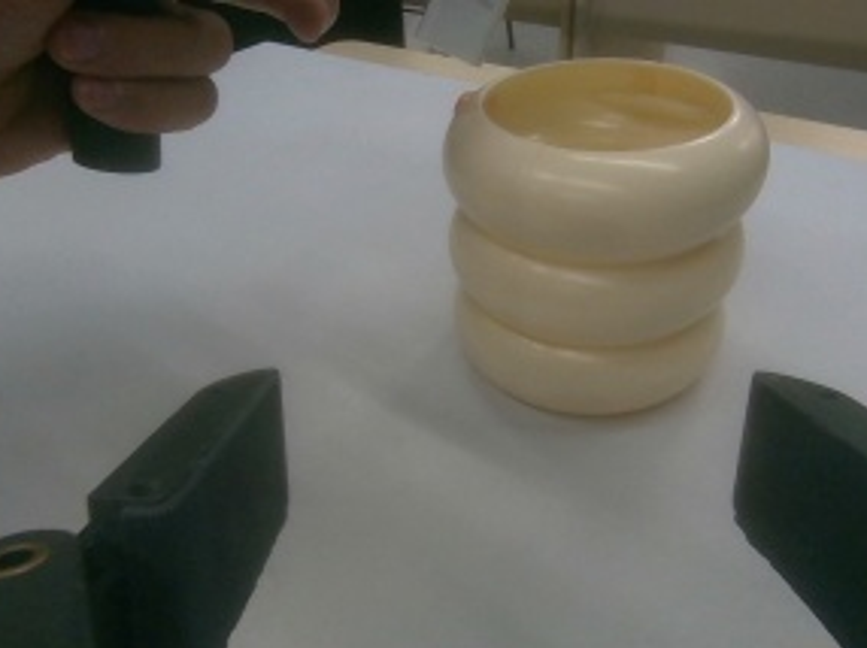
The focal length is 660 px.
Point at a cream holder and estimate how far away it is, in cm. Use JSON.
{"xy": [610, 158], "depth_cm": 18.2}
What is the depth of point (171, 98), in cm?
18.4
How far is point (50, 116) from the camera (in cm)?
18.4
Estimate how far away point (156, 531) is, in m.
0.064
